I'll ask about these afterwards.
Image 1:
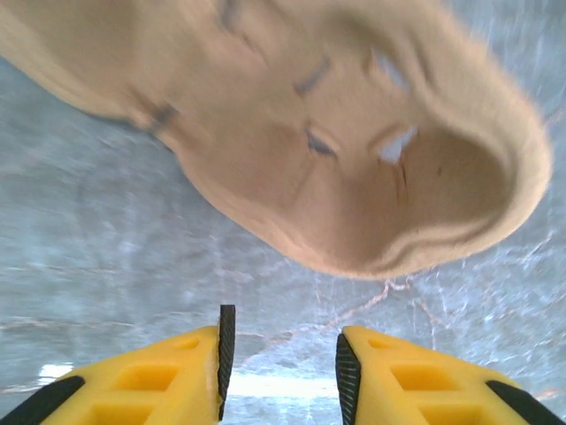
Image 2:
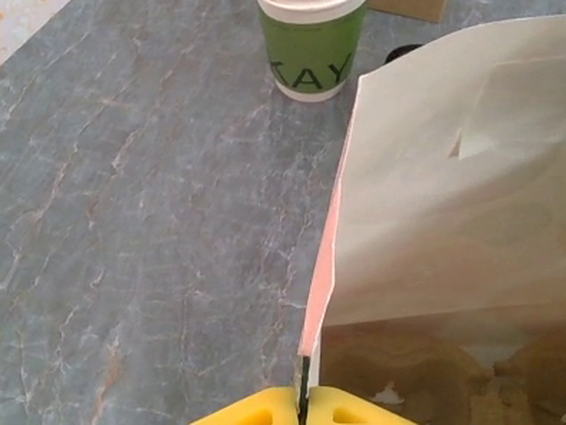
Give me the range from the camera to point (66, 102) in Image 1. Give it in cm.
13.6
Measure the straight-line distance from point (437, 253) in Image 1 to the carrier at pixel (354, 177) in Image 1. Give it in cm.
5.3
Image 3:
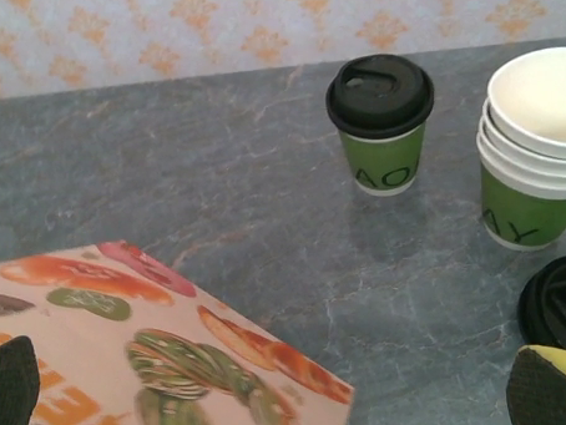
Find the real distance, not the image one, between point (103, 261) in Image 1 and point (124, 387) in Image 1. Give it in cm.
8.8
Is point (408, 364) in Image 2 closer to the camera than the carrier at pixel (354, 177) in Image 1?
no
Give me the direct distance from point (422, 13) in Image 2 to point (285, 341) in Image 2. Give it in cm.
31.0
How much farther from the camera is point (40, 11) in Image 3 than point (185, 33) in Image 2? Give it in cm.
8.5
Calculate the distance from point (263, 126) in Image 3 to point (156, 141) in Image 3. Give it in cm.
13.6
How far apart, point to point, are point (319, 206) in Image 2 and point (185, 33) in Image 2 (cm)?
20.9
